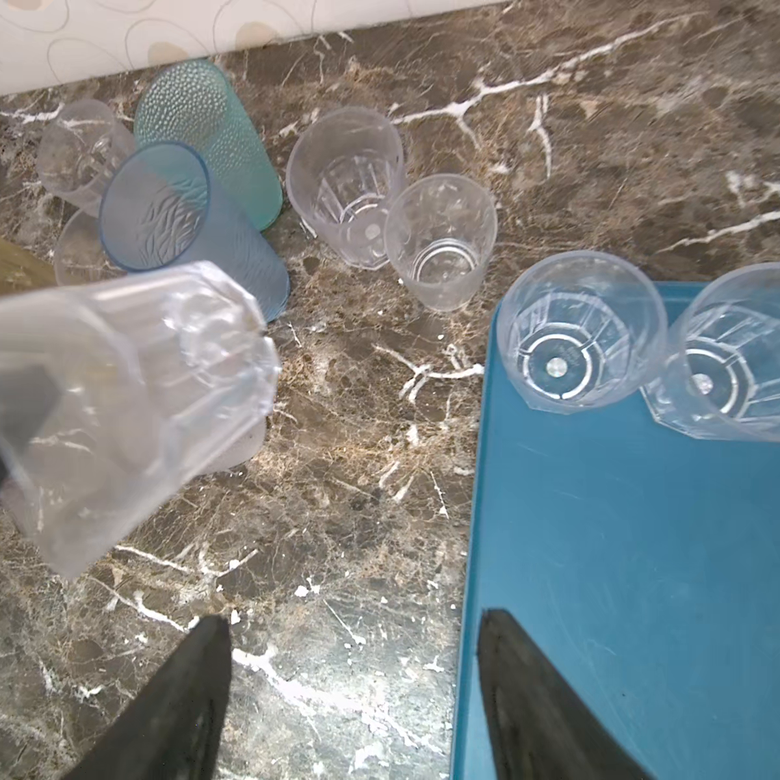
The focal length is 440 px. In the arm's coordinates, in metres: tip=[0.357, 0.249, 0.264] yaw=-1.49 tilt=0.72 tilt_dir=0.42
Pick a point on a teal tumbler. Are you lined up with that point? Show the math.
Teal tumbler: at (189, 109)
Where the gripper would land if lowered vertically: (448, 529)
Offset right in the picture: about -0.180 m
Offset up in the picture: about 0.297 m
Picture right, in the arm's axes = (cos(yaw), sin(yaw)) = (cos(-1.49), sin(-1.49)) = (0.081, -0.997)
Picture up, in the arm's axes = (-sin(yaw), cos(yaw)) = (0.997, 0.081)
Move = offset right * picture right + offset up * picture up = -0.180 * (0.081, -0.997) + 0.297 * (0.997, 0.081) = (0.282, 0.204) m
Target = tip + move = (0.357, 0.249) + (0.282, 0.204) = (0.639, 0.453) m
Distance to move = sqrt(0.282^2 + 0.204^2) = 0.348 m
Lined up (within 0.02 m)? 0.348 >= 0.02, so no
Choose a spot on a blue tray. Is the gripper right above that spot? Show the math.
Blue tray: at (748, 610)
Where the gripper would land if lowered vertically: (448, 529)
Offset right in the picture: about 0.181 m
Offset up in the picture: about -0.039 m
Picture right, in the arm's axes = (cos(yaw), sin(yaw)) = (cos(-1.49), sin(-1.49)) = (0.081, -0.997)
Picture up, in the arm's axes = (-sin(yaw), cos(yaw)) = (0.997, 0.081)
Move = offset right * picture right + offset up * picture up = 0.181 * (0.081, -0.997) + (-0.039) * (0.997, 0.081) = (-0.024, -0.184) m
Target = tip + move = (0.357, 0.249) + (-0.024, -0.184) = (0.333, 0.065) m
Distance to move = sqrt((-0.024)^2 + (-0.184)^2) = 0.186 m
Lined up (within 0.02 m)? 0.186 >= 0.02, so no
